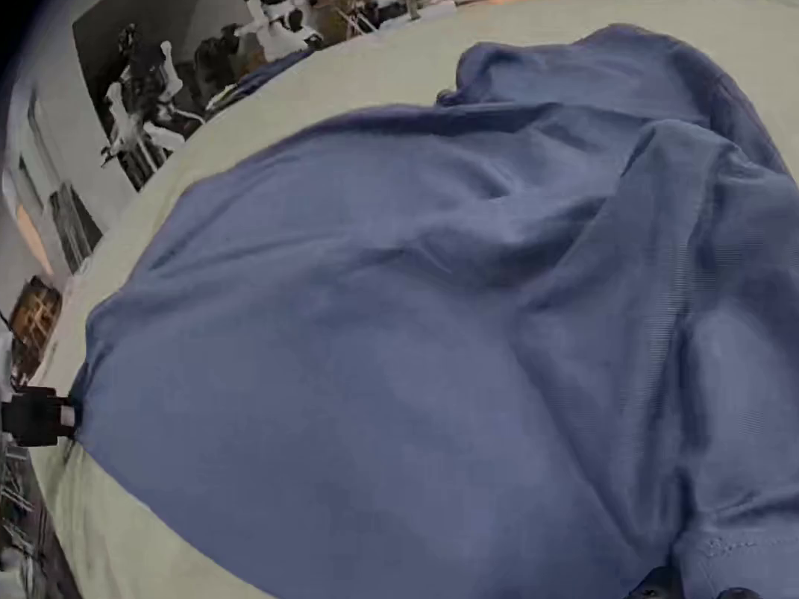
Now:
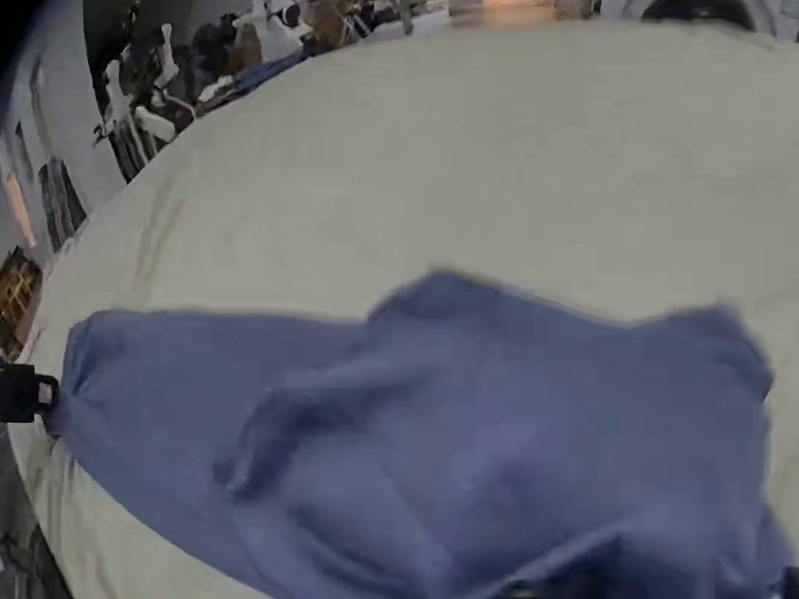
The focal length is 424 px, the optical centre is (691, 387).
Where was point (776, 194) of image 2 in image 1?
out of view
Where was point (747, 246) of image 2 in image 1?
out of view
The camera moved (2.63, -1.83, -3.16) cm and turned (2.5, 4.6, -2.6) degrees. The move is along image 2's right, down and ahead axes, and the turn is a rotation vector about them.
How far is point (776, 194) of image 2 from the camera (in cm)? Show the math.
Match in image 1: out of view, so can't triangulate
Depth by eye ≈ 29.3 cm
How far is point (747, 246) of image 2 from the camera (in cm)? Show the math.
Match in image 1: out of view, so can't triangulate
Depth by eye ≈ 25.6 cm
